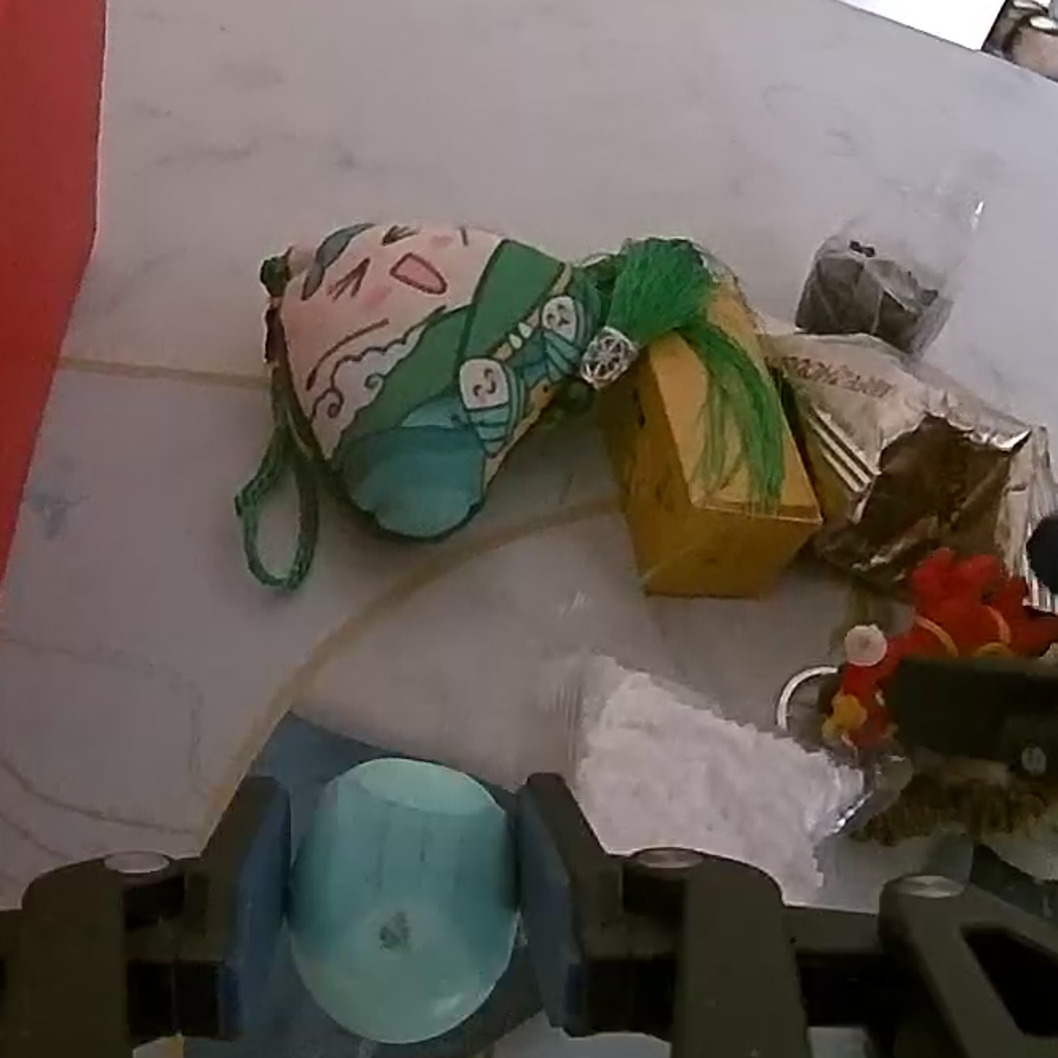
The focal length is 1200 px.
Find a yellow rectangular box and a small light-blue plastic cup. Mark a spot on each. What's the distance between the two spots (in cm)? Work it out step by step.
Yellow rectangular box: pixel (710, 478), depth ≈ 23.0 cm
Small light-blue plastic cup: pixel (398, 894), depth ≈ 13.4 cm
Gap across the image ≈ 8.0 cm
Depth gap = 23.0 - 13.4 = 9.6 cm
Straight-line distance = √(gap across the image² + depth gap²) = √(8.0² + 9.6²) = 12.5 cm
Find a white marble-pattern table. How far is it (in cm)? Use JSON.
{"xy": [732, 93], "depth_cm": 39.6}
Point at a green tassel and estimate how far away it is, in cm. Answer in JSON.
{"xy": [710, 366], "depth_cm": 24.9}
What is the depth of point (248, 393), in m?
0.261
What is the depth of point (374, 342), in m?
0.228
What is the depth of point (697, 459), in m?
0.232
